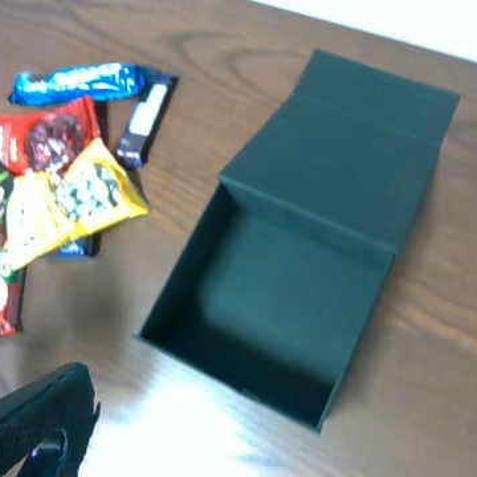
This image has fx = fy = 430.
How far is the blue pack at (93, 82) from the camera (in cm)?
57.3
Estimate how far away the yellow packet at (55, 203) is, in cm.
49.9
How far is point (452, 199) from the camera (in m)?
0.503
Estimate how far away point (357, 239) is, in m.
0.424
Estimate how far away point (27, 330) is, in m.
0.514
